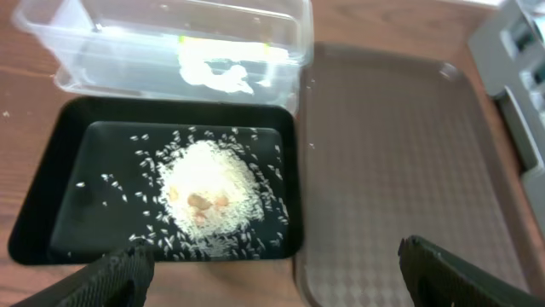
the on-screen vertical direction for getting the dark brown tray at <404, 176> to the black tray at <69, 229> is down
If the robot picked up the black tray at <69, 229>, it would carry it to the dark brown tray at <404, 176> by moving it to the right in the frame.
